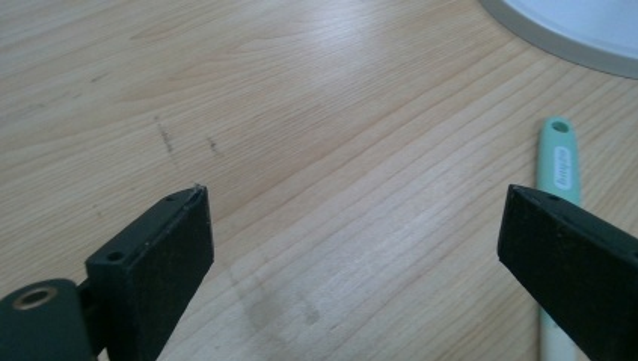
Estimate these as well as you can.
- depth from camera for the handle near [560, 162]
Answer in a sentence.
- The distance between the lens and the handle near [560, 162] is 15.3 cm.
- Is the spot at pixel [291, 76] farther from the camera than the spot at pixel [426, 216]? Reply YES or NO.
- YES
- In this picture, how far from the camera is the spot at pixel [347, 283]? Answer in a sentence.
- The spot at pixel [347, 283] lies at roughly 13.7 cm from the camera.
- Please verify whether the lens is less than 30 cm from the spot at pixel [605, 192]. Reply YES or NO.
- YES
